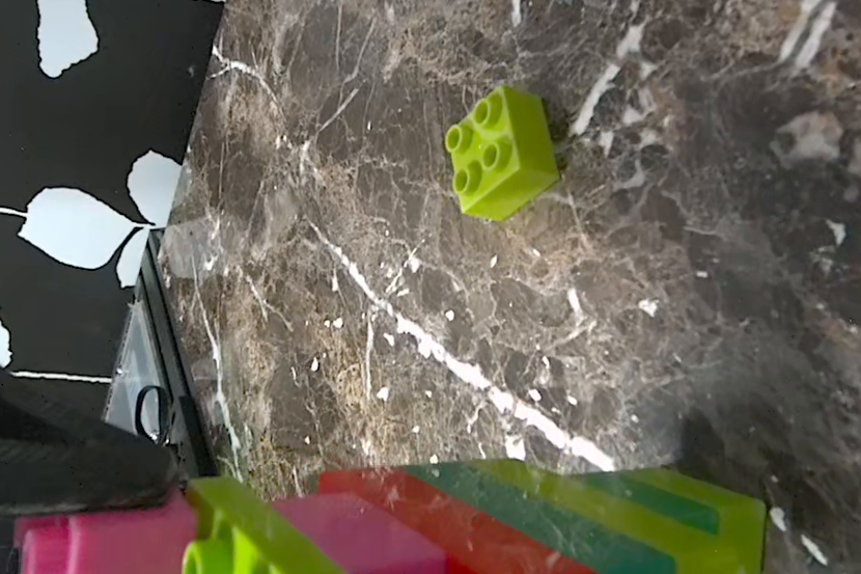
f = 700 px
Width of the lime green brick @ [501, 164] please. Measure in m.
Approximately 0.036 m.
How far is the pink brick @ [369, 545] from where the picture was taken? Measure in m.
Approximately 0.117 m.
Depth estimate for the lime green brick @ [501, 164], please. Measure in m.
Approximately 0.230 m.
